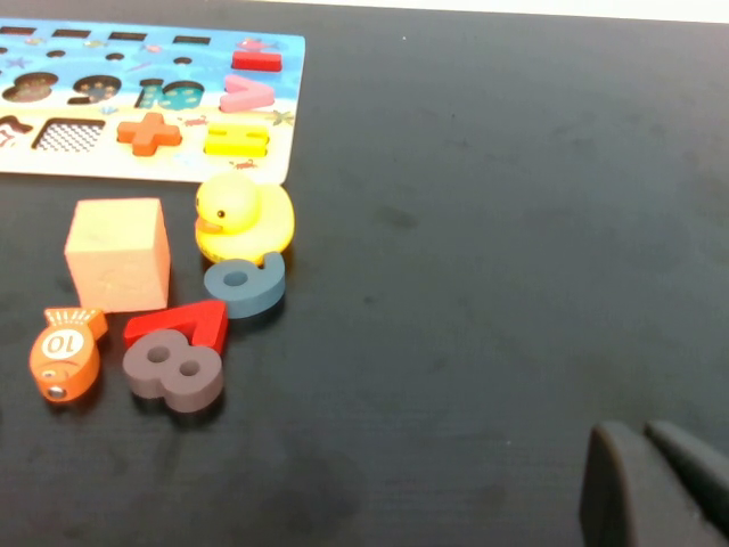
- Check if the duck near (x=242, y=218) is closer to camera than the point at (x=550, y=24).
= yes
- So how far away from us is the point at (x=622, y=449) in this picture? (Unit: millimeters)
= 99
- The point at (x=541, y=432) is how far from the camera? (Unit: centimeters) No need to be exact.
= 25
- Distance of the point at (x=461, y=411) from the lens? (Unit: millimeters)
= 256
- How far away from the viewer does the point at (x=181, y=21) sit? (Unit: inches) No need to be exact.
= 18
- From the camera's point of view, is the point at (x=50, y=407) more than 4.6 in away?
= yes
